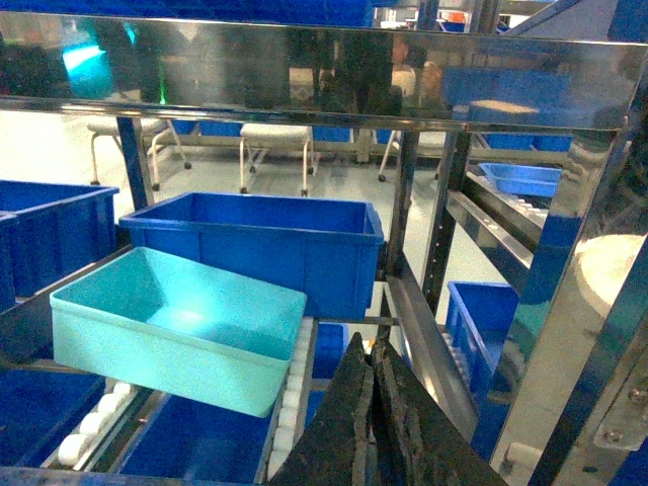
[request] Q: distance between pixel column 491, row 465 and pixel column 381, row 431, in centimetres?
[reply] 29.4 cm
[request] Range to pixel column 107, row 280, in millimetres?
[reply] 636 mm
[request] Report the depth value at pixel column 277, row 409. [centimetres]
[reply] 52.9 cm
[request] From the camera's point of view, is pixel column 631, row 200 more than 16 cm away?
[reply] Yes
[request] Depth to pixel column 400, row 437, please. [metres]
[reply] 0.070 m
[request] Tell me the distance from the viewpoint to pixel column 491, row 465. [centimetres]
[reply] 31.8 cm
